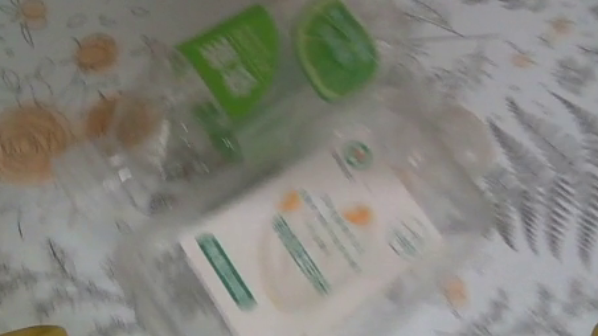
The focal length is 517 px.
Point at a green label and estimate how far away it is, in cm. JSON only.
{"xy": [263, 60], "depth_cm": 20.9}
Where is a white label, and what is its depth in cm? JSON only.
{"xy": [308, 245], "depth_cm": 19.6}
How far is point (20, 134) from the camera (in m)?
0.237
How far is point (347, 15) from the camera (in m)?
0.223
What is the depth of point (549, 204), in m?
0.281
